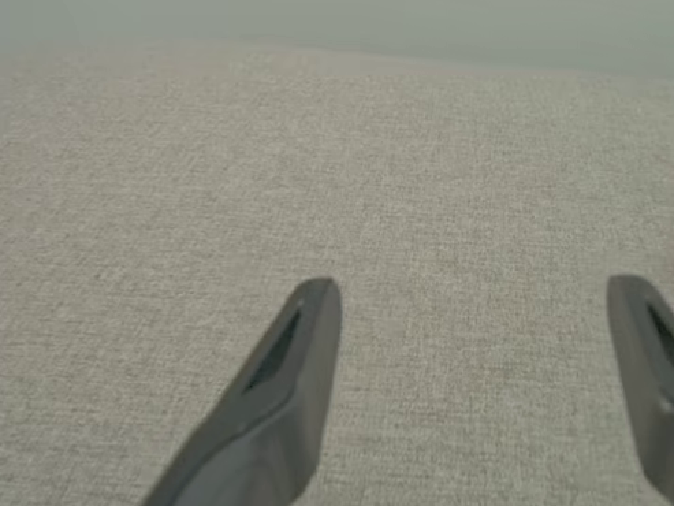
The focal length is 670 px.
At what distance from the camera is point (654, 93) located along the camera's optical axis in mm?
348

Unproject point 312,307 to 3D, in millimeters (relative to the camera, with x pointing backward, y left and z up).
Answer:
(-100, 3, -8)

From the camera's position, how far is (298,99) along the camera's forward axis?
34.6 centimetres

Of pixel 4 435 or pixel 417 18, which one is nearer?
pixel 4 435

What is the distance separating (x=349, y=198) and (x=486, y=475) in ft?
0.425

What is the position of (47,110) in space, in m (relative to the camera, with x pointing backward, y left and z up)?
(-0.351, 0.133, 0.067)

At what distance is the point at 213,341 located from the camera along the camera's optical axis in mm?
212

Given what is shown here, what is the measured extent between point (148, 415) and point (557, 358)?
114 mm

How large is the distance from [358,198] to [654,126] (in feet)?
0.517

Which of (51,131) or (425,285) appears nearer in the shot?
(425,285)

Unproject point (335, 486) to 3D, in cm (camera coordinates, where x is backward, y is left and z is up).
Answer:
(-17.0, 0.0, -5.8)

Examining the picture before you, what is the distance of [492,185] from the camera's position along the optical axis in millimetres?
266

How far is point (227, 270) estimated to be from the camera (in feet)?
0.779

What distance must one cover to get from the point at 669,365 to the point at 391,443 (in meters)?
0.112

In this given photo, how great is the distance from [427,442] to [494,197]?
11.6 cm

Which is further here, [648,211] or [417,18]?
[417,18]

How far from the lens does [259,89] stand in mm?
357

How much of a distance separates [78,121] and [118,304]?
141mm

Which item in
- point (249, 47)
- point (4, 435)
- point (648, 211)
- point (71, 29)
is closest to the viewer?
point (4, 435)

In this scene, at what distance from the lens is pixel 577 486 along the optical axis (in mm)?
161

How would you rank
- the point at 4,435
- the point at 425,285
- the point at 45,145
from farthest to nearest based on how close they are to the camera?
1. the point at 45,145
2. the point at 425,285
3. the point at 4,435

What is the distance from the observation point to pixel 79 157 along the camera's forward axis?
30.7cm

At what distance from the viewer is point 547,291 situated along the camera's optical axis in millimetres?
214
